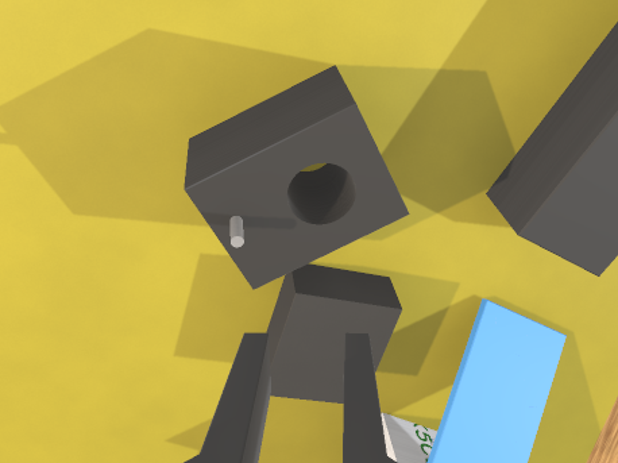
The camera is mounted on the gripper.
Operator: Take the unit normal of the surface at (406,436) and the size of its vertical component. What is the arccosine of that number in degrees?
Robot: 90
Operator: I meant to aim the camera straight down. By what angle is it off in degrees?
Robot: 33
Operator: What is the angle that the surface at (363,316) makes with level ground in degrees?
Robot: 0
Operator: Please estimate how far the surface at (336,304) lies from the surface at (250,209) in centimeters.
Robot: 7.8
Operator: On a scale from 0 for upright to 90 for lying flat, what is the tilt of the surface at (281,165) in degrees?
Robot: 90
